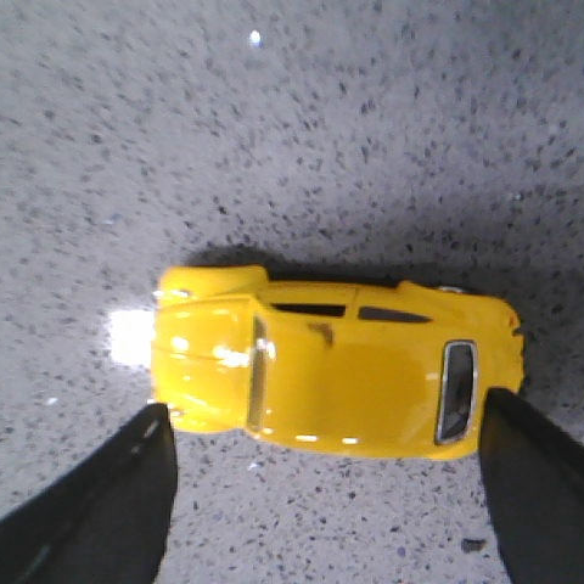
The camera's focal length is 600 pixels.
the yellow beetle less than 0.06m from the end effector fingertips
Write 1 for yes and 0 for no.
1
